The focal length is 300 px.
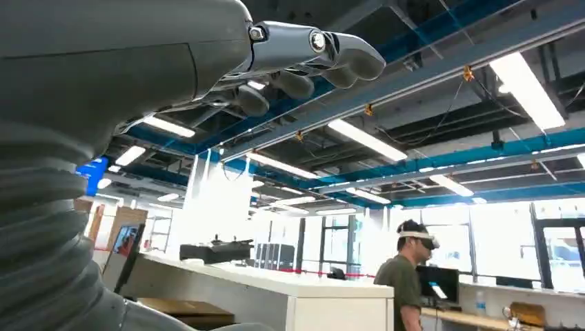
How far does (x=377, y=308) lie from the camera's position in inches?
17.79

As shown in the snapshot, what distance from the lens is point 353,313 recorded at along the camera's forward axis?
1.383 feet

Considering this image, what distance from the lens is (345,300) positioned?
418mm

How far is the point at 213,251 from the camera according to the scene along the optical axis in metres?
0.735

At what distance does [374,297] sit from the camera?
452 millimetres
